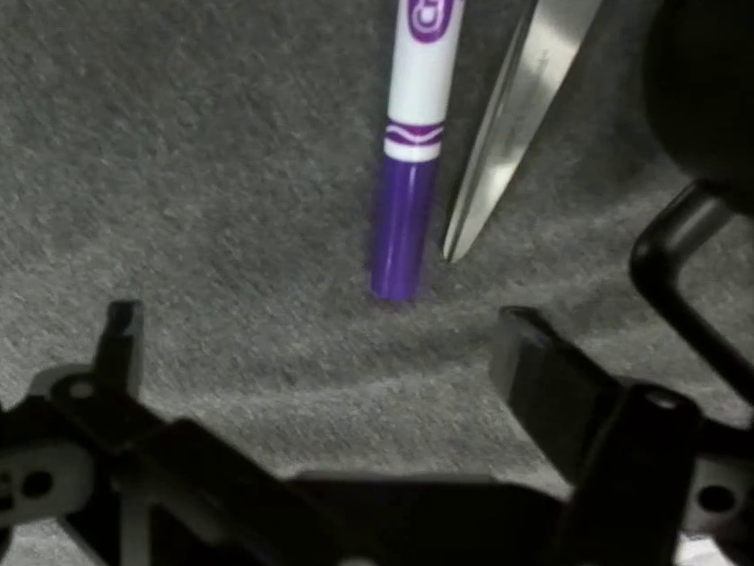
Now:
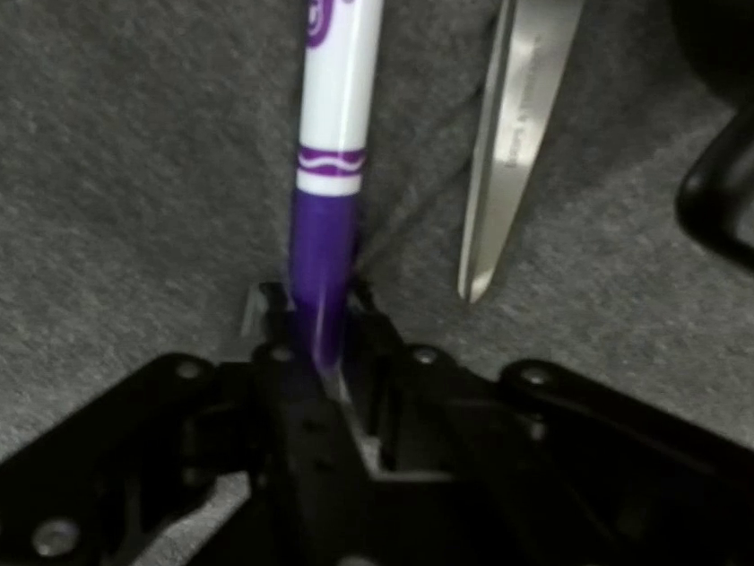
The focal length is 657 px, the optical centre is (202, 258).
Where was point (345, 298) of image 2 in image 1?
moved
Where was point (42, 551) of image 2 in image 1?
on the gripper
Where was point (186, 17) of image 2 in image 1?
out of view
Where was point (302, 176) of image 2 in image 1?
moved
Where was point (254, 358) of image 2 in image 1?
on the gripper
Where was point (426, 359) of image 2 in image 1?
on the gripper
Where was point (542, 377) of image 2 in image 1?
on the gripper
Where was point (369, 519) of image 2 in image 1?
on the gripper
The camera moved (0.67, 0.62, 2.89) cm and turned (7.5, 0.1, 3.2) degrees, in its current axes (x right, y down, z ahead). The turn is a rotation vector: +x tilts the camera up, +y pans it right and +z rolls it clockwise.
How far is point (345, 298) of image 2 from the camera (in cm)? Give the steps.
Match in image 1: it moved, so can't triangulate
Depth by eye ≈ 15.9 cm
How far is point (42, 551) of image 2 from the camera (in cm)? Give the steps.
Match in image 1: it moves with the camera, so can't triangulate
Depth by eye ≈ 8.3 cm
